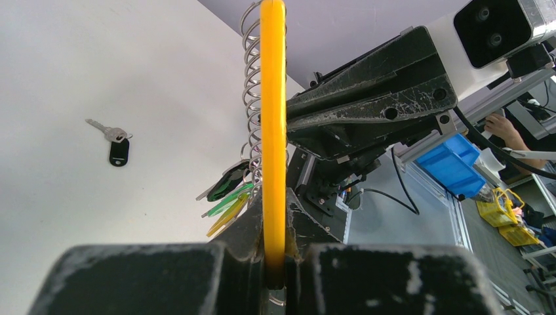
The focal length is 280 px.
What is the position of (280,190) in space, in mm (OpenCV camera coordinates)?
(0, 9, 80)

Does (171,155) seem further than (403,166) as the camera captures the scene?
No

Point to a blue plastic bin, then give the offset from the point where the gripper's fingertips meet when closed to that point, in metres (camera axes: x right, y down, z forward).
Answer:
[452, 164], offset (0.562, -0.003, 0.762)

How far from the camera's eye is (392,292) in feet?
0.100

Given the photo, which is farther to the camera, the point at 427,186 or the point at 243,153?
the point at 427,186

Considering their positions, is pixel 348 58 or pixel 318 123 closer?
pixel 318 123

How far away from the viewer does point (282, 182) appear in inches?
3.15

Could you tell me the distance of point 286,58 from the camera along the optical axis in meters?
0.784

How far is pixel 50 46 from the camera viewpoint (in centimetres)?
41.1

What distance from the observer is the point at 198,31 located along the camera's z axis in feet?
2.093

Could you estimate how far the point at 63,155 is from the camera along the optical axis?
1.130 feet

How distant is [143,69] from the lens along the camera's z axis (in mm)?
488

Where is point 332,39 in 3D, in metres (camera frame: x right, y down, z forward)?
(0.134, -0.308, 0.719)

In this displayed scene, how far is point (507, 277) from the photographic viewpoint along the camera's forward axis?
2.723m

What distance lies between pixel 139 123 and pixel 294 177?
0.296m

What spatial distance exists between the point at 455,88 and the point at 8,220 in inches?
16.40

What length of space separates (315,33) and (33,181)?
650 mm

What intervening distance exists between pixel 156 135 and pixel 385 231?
20.33 inches
